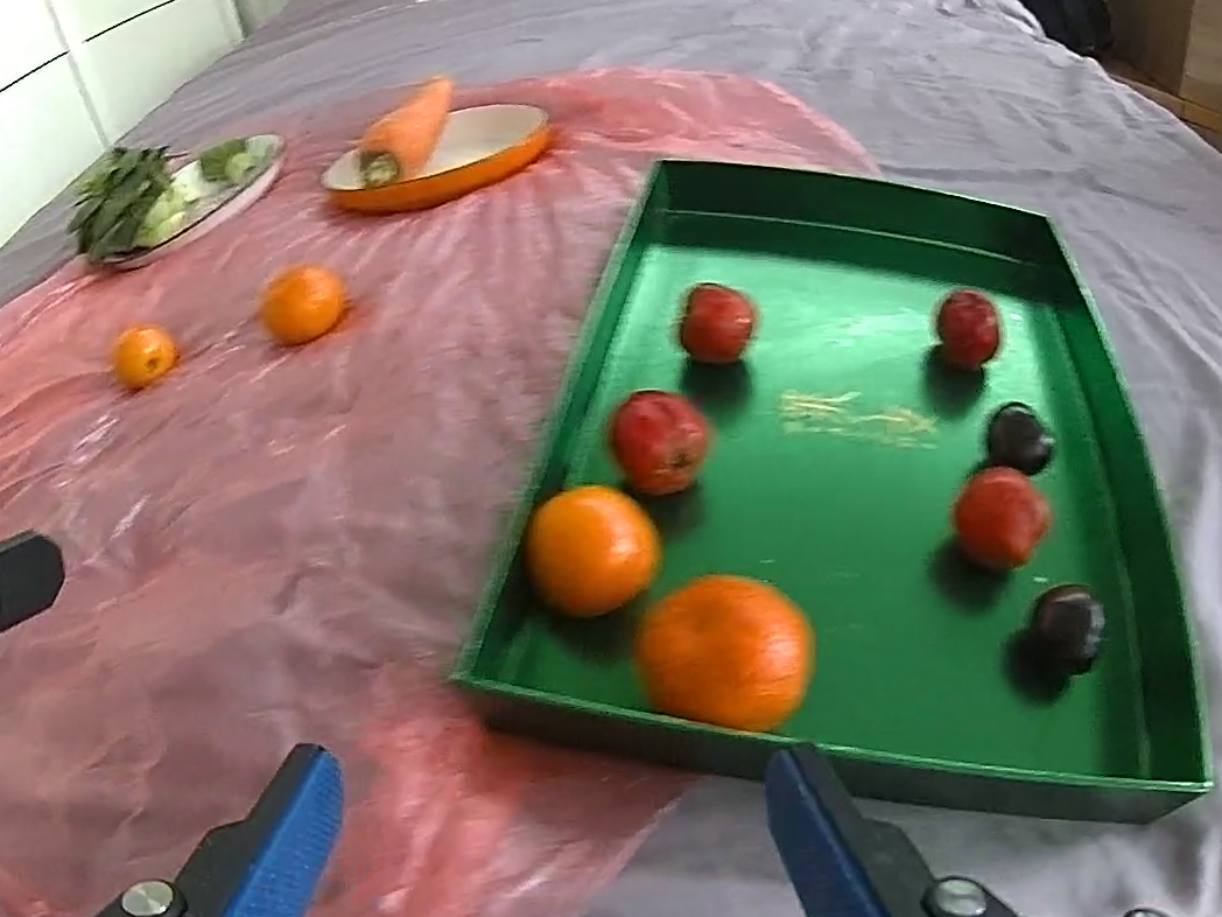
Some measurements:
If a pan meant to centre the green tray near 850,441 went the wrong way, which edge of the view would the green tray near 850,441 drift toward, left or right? right
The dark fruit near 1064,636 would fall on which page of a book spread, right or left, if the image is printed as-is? right
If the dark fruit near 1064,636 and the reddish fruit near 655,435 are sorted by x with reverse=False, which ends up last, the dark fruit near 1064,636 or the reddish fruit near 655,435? the dark fruit
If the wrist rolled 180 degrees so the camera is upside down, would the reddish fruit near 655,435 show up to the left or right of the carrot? left
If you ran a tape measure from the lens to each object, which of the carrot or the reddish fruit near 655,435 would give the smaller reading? the reddish fruit
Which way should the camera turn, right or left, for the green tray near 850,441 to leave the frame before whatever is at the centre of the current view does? left
